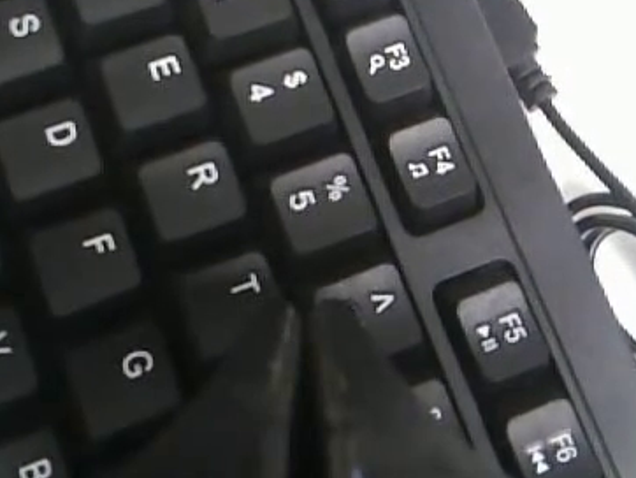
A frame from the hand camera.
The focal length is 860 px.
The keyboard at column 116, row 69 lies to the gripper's left.
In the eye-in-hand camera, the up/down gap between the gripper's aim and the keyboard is 4 centimetres up.
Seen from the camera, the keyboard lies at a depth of 14 centimetres.
